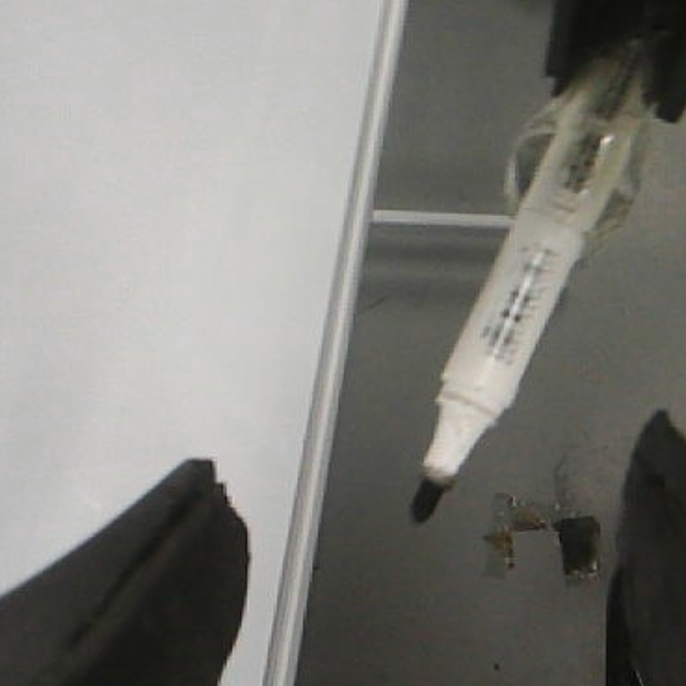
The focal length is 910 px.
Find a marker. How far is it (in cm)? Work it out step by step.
Pixel: (580, 192)
Opposite edges: (473, 447), (636, 39)
Span in the image = sqrt((636 - 473)^2 + (447 - 39)^2) = 439 px
Real span: about 8.9 cm
Depth = focal length * real span / span in the image = 910 * 8.9 / 439 = 18.4 cm
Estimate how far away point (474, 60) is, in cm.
143.3
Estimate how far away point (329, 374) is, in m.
0.46
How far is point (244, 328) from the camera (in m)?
0.42
